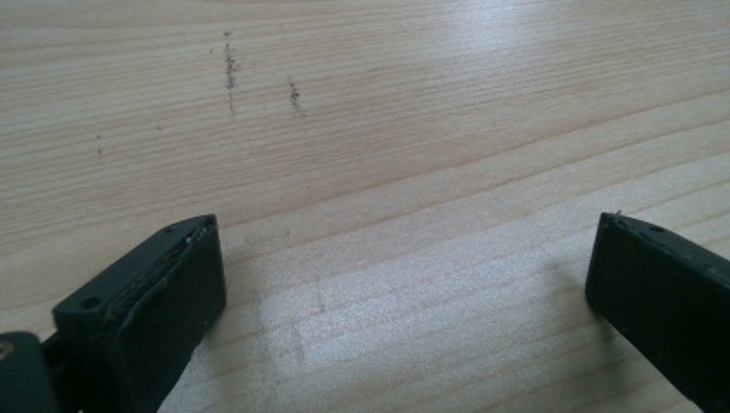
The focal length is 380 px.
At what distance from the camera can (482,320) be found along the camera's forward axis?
10.4 cm

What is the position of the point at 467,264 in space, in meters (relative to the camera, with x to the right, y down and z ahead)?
(0.030, 0.017, 0.110)

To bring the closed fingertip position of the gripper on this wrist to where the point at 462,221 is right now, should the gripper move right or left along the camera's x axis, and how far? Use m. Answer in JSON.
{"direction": "right", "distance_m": 0.020}

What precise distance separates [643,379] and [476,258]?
51mm

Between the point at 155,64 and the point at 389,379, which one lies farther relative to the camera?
the point at 155,64

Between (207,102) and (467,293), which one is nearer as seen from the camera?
(467,293)

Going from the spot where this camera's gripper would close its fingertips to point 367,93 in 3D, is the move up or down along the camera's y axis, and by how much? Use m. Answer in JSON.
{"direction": "up", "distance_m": 0.048}

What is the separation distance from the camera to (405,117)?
5.09 inches

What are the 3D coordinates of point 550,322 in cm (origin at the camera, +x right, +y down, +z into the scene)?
(5.2, 3.2, 10.4)

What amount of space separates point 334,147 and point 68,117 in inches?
3.70

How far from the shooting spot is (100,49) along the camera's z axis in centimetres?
14.2

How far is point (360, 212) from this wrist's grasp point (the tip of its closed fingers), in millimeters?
13

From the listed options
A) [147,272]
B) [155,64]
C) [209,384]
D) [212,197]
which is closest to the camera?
[147,272]

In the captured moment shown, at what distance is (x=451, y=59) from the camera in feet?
0.46

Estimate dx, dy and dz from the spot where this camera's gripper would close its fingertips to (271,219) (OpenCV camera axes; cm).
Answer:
(-3.8, -0.4, 0.1)

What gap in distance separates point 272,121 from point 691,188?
141mm

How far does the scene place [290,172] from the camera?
0.12 m

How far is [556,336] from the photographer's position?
0.337 ft

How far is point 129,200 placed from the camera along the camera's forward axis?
116 millimetres

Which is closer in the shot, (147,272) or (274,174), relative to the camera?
(147,272)

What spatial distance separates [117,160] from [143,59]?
45 mm

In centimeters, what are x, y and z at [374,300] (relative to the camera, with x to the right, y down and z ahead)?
(0.3, 2.6, 10.6)

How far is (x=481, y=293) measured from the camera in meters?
0.11

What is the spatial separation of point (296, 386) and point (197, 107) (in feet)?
0.32

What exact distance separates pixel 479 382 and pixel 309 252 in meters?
0.06

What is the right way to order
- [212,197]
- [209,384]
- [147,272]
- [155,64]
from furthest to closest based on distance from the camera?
[155,64], [212,197], [209,384], [147,272]

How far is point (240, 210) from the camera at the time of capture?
0.378 feet
